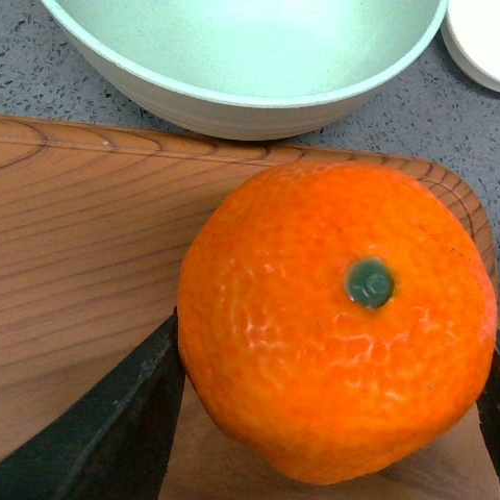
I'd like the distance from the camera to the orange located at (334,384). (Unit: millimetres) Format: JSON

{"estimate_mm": 67}

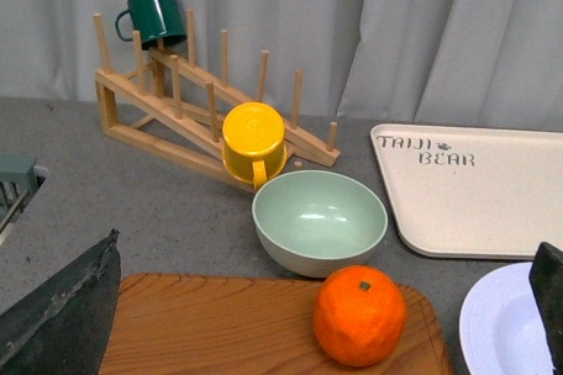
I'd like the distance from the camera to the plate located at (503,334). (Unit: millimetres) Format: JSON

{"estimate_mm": 433}

